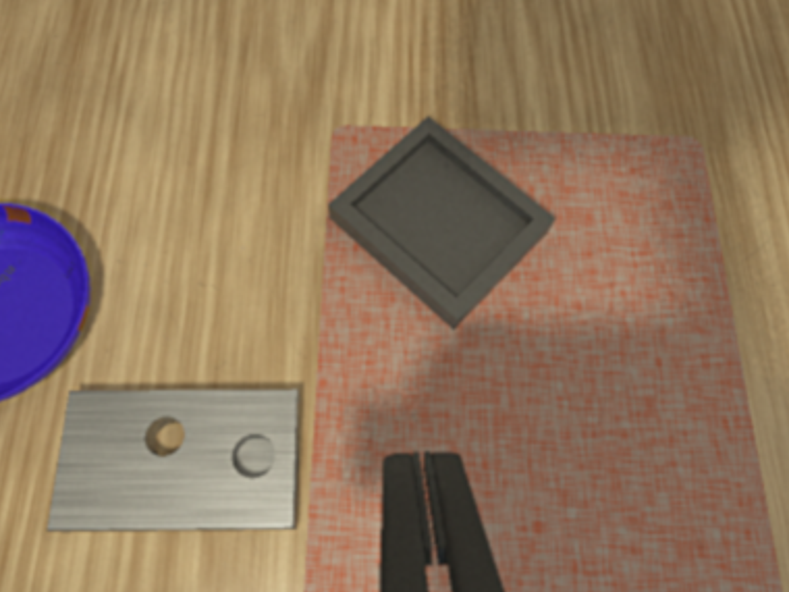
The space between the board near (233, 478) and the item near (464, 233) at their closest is 7.6cm.
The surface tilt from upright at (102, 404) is 90 deg.
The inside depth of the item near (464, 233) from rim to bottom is 0.8cm.
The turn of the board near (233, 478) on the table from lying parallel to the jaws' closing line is 1 deg.
